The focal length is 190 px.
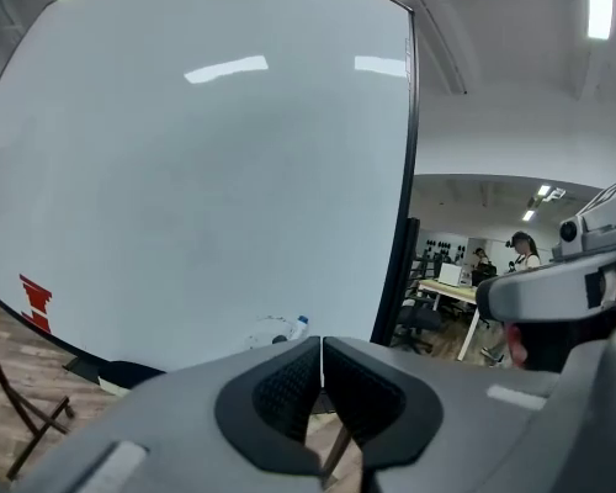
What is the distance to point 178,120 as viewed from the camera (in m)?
0.190

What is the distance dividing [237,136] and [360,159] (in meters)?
0.172

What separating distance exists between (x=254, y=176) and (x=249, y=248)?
0.296 feet

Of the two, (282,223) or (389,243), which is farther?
(389,243)

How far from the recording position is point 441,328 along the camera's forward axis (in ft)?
7.753

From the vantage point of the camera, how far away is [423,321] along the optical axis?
5.064 feet

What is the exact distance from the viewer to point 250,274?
23.5 cm

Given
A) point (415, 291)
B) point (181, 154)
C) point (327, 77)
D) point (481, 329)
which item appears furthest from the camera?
point (481, 329)

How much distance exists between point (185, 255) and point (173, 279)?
0.037 m

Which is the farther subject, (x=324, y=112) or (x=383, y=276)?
(x=383, y=276)

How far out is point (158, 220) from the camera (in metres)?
0.201

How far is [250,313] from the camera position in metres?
0.240

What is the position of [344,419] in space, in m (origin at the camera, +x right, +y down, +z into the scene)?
(0.019, 0.098, 0.081)

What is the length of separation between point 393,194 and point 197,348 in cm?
37.4

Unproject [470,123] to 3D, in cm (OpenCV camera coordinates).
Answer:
(210.1, -163.8, 166.4)

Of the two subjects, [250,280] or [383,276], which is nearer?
[250,280]

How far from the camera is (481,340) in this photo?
6.536 feet

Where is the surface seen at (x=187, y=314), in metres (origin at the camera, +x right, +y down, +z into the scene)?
(-0.163, 0.092, 0.221)

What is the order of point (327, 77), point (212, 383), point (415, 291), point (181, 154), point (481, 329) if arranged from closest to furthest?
1. point (212, 383)
2. point (181, 154)
3. point (327, 77)
4. point (415, 291)
5. point (481, 329)

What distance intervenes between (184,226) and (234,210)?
0.068m

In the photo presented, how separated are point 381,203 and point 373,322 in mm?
195

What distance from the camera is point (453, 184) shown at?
3896 mm

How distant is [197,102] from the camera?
19.2 centimetres
